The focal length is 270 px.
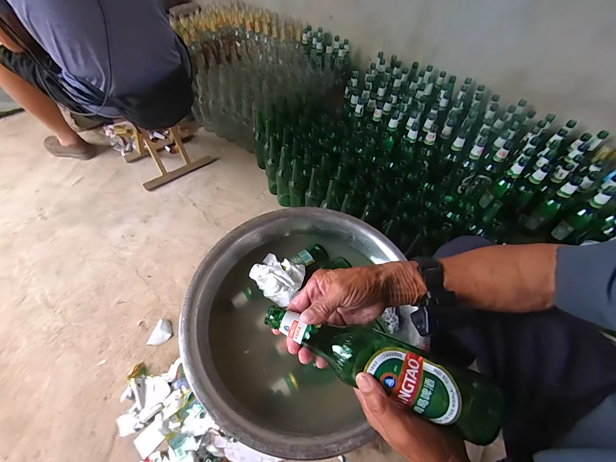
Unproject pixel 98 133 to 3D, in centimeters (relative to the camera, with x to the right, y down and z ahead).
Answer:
(-104.4, -48.8, 136.3)

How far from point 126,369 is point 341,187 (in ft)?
2.774

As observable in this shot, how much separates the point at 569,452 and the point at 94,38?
1.194 meters

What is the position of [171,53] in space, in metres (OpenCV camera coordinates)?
(-0.449, -0.586, 0.900)

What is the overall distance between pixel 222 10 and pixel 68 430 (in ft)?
7.695

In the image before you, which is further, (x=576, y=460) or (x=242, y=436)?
(x=242, y=436)

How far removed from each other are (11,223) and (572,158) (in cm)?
204.5

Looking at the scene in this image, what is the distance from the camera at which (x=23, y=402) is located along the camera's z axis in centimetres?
67.9

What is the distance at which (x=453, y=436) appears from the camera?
0.922 feet

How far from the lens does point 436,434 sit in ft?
0.893

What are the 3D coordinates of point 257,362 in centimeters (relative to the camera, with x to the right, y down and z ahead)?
(-9.8, 25.8, 53.5)

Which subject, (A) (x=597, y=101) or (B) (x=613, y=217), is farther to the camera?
(A) (x=597, y=101)

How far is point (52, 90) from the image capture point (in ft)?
2.694

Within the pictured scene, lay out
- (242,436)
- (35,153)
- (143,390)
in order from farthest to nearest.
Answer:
(35,153) → (143,390) → (242,436)

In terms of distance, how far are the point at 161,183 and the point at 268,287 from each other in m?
0.841

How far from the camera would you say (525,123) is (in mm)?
1105

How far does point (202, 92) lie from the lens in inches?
51.32

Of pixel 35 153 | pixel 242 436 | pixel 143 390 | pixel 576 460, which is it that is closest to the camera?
pixel 576 460

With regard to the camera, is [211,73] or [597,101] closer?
[597,101]

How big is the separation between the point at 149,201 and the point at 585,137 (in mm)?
1670

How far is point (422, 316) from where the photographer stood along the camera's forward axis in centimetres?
31.4

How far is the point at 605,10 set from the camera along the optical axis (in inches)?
33.10

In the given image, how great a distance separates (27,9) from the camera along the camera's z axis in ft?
2.161
